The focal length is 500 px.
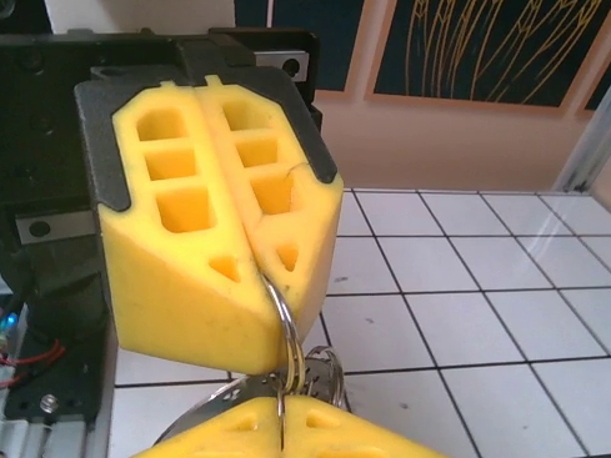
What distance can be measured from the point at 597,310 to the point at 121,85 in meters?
0.625

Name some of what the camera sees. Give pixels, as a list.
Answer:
- keyring (293, 335)

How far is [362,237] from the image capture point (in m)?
0.624

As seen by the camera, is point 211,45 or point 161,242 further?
point 211,45

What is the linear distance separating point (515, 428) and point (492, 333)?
4.38 inches

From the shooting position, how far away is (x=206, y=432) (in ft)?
0.244

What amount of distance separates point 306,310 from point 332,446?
0.087 feet

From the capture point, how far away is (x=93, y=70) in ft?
0.389

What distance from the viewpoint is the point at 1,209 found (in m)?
0.132

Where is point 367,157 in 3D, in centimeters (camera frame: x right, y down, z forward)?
(9.4, -10.8, 76.5)

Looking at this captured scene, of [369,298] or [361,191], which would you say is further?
[361,191]

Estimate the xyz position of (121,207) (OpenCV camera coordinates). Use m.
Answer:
(-0.033, -0.004, 0.086)

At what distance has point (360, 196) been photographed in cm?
69.8

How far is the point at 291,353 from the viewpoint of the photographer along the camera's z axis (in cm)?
8.5

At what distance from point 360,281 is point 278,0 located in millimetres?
354

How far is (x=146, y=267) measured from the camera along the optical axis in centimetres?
8.5

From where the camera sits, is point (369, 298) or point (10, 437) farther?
point (369, 298)

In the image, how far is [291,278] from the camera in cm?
8.8
